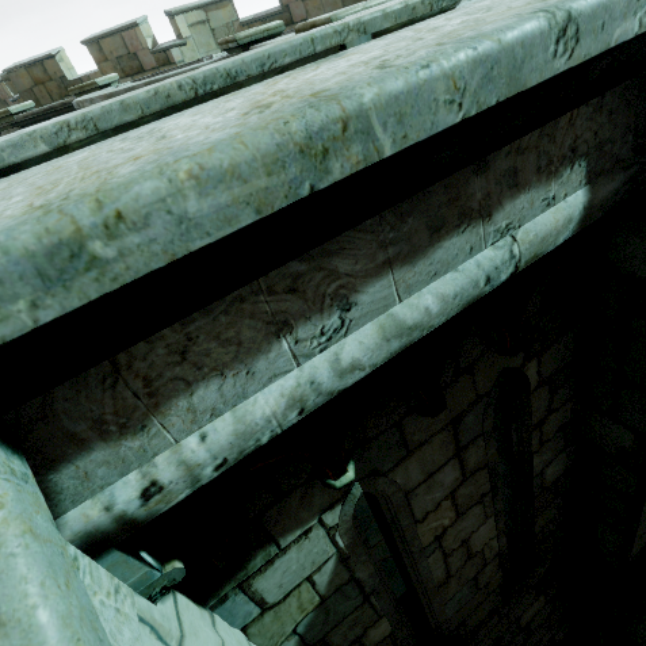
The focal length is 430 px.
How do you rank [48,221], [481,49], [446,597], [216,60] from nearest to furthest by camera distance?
[48,221]
[481,49]
[446,597]
[216,60]

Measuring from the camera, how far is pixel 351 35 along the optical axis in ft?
13.3

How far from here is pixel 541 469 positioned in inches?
120

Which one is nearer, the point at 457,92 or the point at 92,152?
the point at 457,92

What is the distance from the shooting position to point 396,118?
0.96 m

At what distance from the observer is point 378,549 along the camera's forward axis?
5.00 meters

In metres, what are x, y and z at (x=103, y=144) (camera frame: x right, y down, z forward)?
(-0.64, -0.53, 1.33)

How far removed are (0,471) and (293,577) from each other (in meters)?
1.60

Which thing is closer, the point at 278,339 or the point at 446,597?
the point at 278,339

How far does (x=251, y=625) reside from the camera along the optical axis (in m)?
2.10

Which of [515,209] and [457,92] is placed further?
[515,209]

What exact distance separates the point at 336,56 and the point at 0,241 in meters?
1.28

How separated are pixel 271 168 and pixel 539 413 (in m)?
2.53

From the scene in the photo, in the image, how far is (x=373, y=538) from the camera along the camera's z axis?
5117 mm

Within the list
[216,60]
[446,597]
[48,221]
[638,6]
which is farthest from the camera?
[216,60]

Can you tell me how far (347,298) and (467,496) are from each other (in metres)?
1.97

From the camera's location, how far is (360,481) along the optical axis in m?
2.04

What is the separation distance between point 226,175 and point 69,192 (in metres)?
0.30

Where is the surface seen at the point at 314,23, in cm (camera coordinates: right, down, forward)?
(-7, -360, 520)

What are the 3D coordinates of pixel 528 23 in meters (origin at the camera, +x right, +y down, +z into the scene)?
(0.52, -0.75, 1.05)

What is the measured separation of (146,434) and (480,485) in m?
2.23

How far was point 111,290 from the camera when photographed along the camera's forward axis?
833 millimetres

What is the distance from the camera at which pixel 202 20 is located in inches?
576
